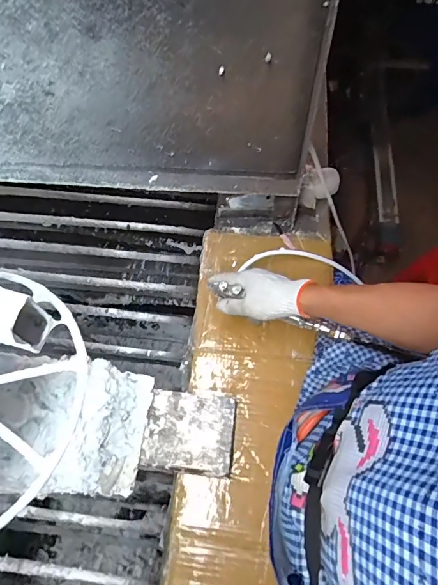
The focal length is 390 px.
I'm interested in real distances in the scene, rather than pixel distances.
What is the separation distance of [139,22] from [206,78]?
3.95 inches

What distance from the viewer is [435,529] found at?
0.790 feet

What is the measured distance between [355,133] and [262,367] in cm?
126.3

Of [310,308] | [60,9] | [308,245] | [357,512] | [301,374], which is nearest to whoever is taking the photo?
[357,512]

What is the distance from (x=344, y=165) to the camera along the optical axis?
63.73 inches

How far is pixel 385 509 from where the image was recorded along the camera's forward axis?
28.5 cm

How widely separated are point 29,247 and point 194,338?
424mm

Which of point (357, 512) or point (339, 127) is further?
point (339, 127)

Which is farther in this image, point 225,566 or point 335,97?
point 335,97

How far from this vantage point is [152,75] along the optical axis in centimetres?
47.2

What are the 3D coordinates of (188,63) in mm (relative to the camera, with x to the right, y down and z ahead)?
(-38, -282, 446)

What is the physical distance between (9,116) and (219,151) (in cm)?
33.1

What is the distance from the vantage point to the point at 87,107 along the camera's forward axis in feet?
1.769

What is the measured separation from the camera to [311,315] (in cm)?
55.6

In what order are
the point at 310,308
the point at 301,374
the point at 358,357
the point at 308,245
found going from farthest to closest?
the point at 308,245 > the point at 301,374 > the point at 358,357 > the point at 310,308

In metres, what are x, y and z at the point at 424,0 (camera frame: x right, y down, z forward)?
(0.704, -0.998, 1.193)

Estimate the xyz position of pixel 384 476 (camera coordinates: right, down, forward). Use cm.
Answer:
(12.3, 13.4, 30.7)

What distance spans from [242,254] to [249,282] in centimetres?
18.1

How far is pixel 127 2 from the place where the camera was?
386mm

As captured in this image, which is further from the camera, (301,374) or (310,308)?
(301,374)

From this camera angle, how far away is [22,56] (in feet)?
1.547

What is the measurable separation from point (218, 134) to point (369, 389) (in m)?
0.397

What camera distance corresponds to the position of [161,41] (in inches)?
16.70
